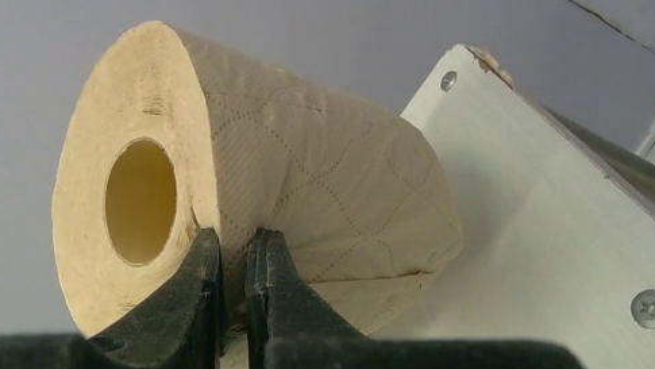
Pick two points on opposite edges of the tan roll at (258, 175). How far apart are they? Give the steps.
Actual size ≈ 14.6 cm
Endpoints: (58, 179), (442, 173)
Size in the image = √((442 − 58)² + (179 − 173)²) = 384 px
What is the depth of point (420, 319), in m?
0.251
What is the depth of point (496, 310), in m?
0.214
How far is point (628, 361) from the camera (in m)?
0.164
